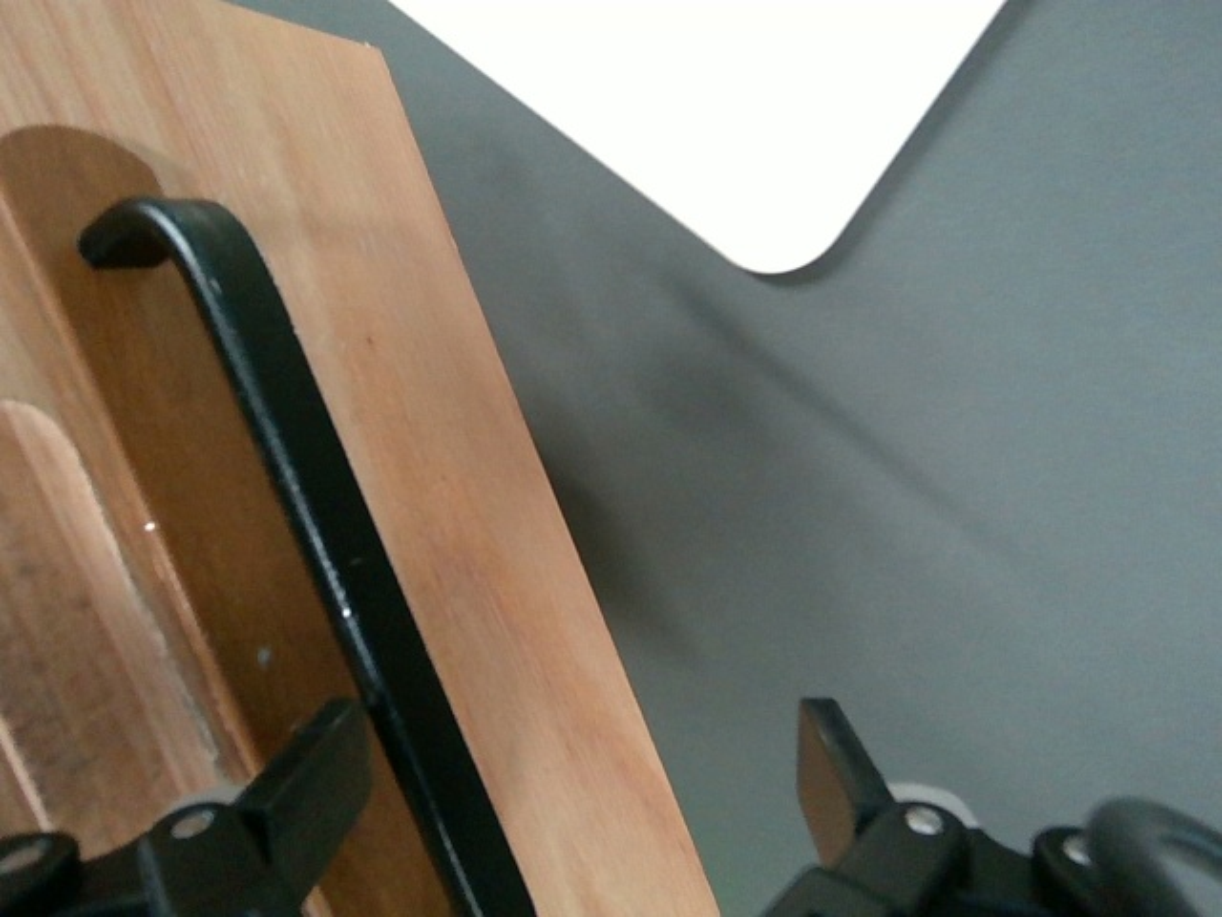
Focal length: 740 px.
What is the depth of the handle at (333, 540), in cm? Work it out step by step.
True span ≈ 14.1 cm
Endpoints: (138, 197), (513, 854)
Span in the image = √((513 − 138)² + (854 − 197)²) = 756 px
Depth = focal length × true span / span in the image = 740 × 14.1 / 756 = 13.8 cm
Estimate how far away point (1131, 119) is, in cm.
27.1
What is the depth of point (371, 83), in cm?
22.1
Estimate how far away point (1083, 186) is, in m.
0.28
